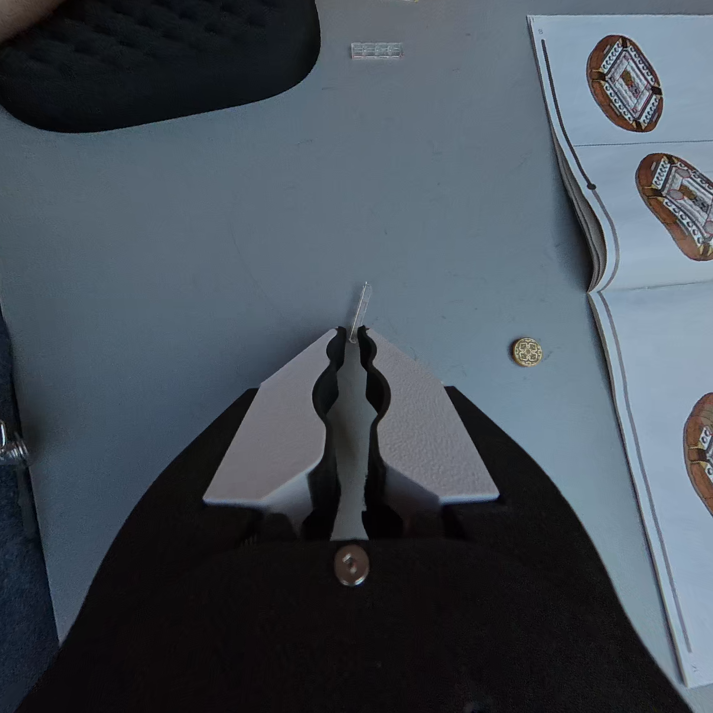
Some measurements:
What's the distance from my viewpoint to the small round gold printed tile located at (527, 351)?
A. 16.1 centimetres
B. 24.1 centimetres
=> A.
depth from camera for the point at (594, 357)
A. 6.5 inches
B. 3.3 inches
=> A.
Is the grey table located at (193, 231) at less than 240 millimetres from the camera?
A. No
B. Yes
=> B.
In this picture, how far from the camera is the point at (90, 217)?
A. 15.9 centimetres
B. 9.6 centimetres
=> A.
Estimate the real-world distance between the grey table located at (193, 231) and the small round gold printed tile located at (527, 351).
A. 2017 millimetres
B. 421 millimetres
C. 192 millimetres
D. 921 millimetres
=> C.
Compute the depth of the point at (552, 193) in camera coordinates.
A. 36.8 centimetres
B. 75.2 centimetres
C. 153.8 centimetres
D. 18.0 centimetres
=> D.
